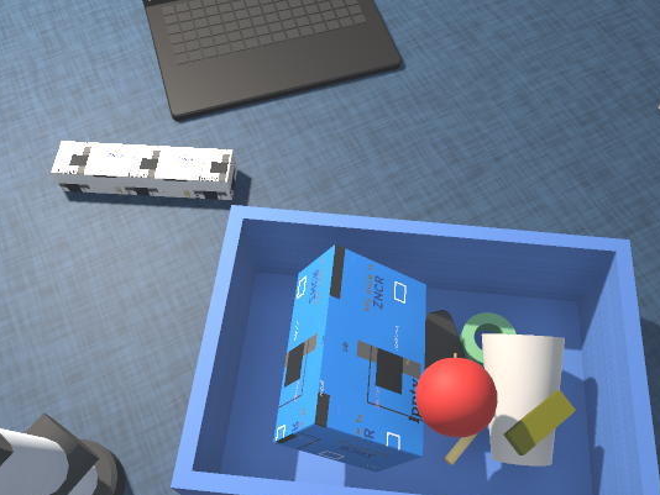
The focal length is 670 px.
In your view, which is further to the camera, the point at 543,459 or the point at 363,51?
the point at 363,51

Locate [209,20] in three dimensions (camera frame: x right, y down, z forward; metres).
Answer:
(-0.165, -0.312, 0.916)

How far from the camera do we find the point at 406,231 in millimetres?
631

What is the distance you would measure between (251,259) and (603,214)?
41.3 cm

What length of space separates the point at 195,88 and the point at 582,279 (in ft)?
1.72

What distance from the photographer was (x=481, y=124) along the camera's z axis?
841 millimetres

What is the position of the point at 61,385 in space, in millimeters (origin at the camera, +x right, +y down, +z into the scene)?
(-273, 140, 689)

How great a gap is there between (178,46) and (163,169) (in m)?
0.22

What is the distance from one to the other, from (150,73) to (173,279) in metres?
0.31

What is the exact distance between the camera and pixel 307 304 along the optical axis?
0.61 metres

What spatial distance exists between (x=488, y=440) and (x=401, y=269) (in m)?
0.19

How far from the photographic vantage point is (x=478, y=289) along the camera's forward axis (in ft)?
2.36

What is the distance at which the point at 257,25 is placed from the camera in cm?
91.1

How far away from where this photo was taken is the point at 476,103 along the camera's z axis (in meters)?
0.86

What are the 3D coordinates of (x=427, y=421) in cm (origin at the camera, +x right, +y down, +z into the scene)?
(8.0, 14.3, 55.1)

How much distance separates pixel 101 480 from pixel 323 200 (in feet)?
1.24

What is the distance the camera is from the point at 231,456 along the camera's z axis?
2.132 ft

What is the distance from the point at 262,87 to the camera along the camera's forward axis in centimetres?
85.9

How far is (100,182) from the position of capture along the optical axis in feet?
2.55
